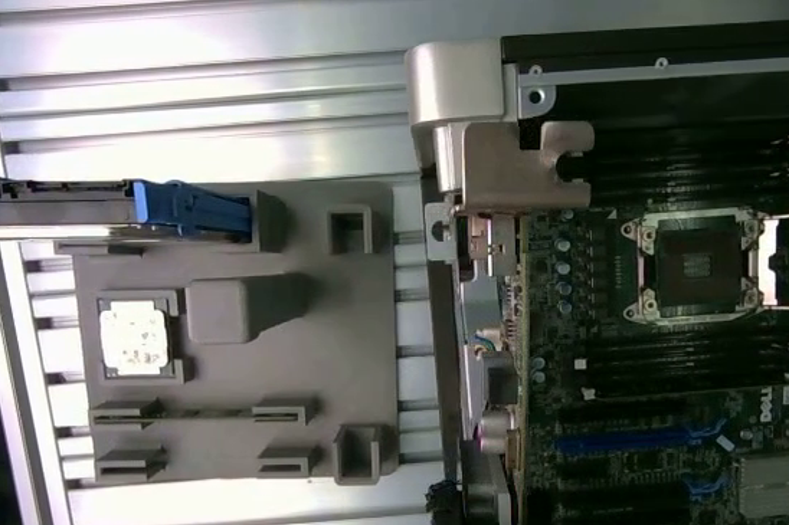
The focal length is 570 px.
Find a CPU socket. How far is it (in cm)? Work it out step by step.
Position in the image: (697, 255)
Edge pixels: (638, 268), (754, 264)
Span in pixels = sqrt((754 - 638)^2 + (268 - 264)^2) = 116 px
Physical span ≈ 7.9 cm
Depth = focal length * physical span / span in pixels = 570 * 7.9 / 116 = 38.8 cm
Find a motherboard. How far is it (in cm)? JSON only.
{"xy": [704, 320], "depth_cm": 38.5}
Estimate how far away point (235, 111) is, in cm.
37.8
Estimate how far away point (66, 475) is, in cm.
41.2
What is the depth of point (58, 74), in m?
0.373
